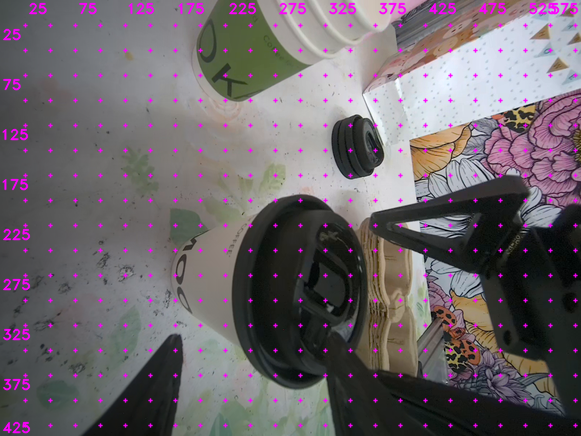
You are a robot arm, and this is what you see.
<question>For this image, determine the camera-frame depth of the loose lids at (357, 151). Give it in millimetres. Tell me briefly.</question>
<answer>Depth: 353 millimetres.</answer>
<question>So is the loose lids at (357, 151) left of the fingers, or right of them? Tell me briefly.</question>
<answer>Right.</answer>
